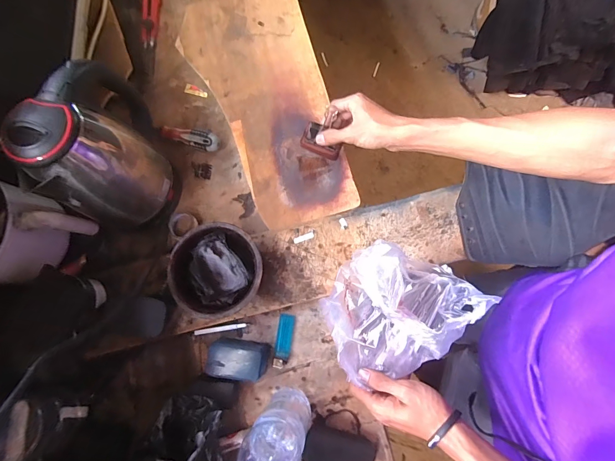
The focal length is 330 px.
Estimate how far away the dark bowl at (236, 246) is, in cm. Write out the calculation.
Endpoints: (215, 222), (215, 318)
Physical span ≈ 15.1 cm
Span in pixels = 318 − 222 = 96 px
Depth = focal length × physical span ÷ span in pixels = 330 × 15.1 ÷ 96 = 51.9 cm
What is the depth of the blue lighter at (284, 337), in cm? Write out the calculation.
Endpoints: (288, 313), (279, 368)
Physical span ≈ 8.8 cm
Span in pixels = √((288 − 279)² + (368 − 313)²) = 56 px
Depth = focal length × physical span ÷ span in pixels = 330 × 8.8 ÷ 56 = 51.9 cm
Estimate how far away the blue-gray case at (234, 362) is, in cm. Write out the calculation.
Endpoints: (207, 355), (268, 364)
Physical span ≈ 9.4 cm
Span in pixels = √((268 − 207)² + (364 − 355)²) = 62 px
Depth = focal length × physical span ÷ span in pixels = 330 × 9.4 ÷ 62 = 50.0 cm
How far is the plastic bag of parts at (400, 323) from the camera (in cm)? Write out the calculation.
Endpoints: (341, 368), (446, 265)
Physical span ≈ 18.2 cm
Span in pixels = √((446 − 341)² + (368 − 265)²) = 147 px
Depth = focal length × physical span ÷ span in pixels = 330 × 18.2 ÷ 147 = 40.9 cm
